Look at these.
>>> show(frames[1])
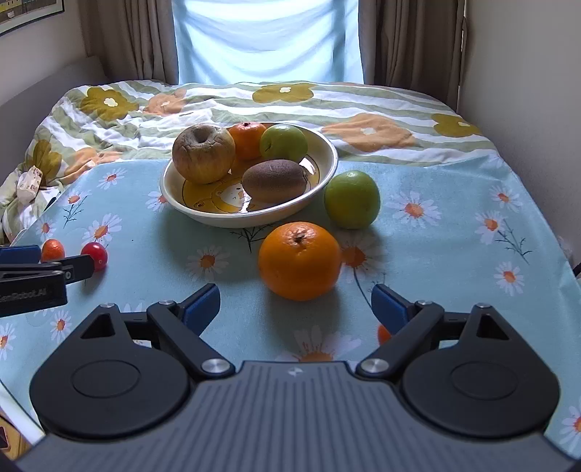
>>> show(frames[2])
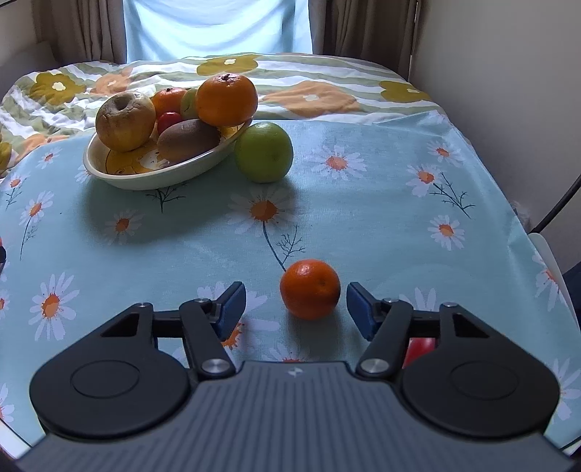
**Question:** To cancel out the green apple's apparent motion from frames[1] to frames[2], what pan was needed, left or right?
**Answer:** left

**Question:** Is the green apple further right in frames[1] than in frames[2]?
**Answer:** yes

